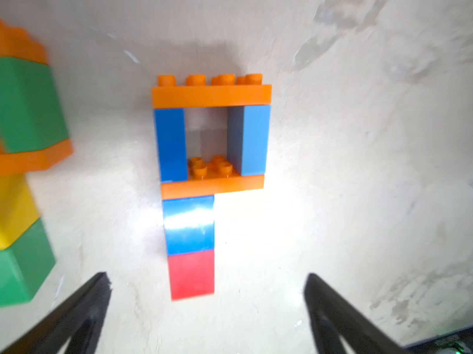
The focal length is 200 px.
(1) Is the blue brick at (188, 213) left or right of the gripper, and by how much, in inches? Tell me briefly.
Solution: About 0.5 inches to the left.
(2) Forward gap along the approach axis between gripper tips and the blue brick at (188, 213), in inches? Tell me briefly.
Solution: The blue brick at (188, 213) is 1.3 inches ahead.
